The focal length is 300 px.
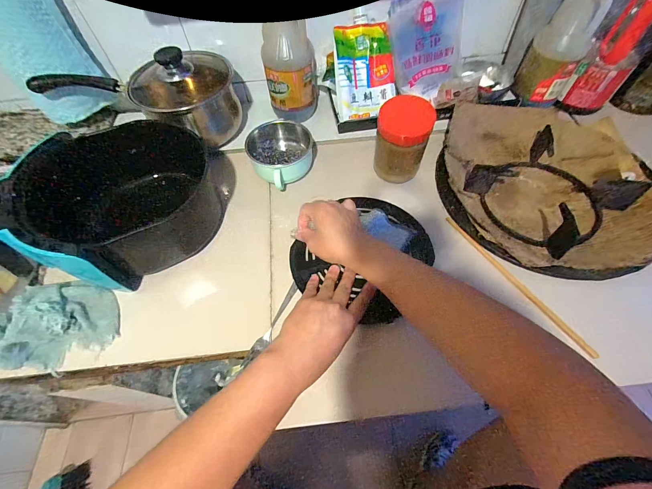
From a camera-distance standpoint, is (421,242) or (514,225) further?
(514,225)

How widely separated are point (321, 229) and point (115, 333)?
30.4cm

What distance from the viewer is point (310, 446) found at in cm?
84.2

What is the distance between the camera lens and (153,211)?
459mm

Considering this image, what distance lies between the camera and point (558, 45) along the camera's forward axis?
50.1 centimetres

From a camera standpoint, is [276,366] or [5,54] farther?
[5,54]

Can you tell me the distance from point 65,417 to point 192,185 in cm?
97.2

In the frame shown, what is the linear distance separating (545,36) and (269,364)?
0.672 meters

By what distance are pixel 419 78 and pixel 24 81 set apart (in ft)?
2.131

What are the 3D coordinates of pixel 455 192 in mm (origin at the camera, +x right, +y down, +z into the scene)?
(206, -83, 477)

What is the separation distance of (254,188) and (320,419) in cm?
36.4

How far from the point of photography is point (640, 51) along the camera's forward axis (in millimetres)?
505

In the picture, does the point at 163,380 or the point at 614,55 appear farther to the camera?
the point at 163,380

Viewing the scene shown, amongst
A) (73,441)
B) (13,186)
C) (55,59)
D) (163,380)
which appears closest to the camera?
(13,186)

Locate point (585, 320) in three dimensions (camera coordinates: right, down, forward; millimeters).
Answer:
(574, 168, 664)

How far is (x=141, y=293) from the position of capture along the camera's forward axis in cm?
42.5

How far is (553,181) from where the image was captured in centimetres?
53.6

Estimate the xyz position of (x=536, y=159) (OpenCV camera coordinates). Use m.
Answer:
(0.383, -0.154, 0.546)

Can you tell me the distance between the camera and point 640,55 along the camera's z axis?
509 mm

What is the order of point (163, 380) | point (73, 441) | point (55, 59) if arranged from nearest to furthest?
point (55, 59)
point (163, 380)
point (73, 441)

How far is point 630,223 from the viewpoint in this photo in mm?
445

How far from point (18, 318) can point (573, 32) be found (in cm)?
89.9

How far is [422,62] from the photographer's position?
51.6 cm
